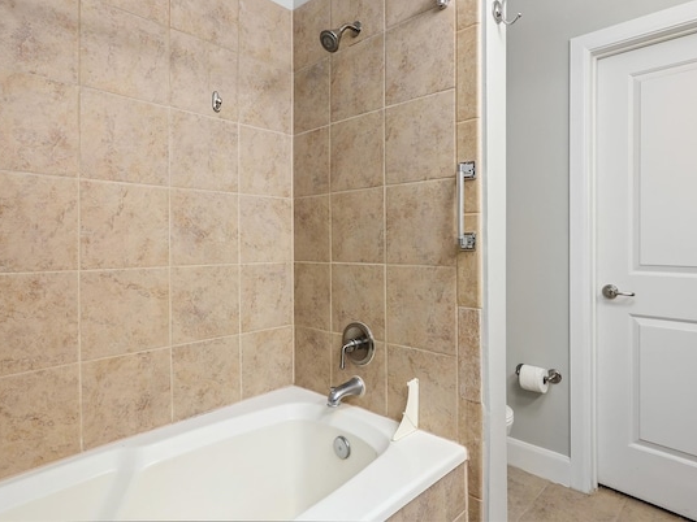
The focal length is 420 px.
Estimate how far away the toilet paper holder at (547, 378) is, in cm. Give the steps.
Endpoints: (515, 370), (562, 378)
Physical size ≈ 22.3 cm
Apparent size = √((562 − 515)² + (378 − 370)²) = 48 px
Distance = focal length × physical size ÷ apparent size = 420 × 22.3 ÷ 48 = 195.1 cm
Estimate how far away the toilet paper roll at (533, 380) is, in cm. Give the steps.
Endpoints: (517, 375), (547, 375)
Physical size ≈ 14.2 cm
Apparent size = 547 − 517 = 30 px
Distance = focal length × physical size ÷ apparent size = 420 × 14.2 ÷ 30 = 198.8 cm
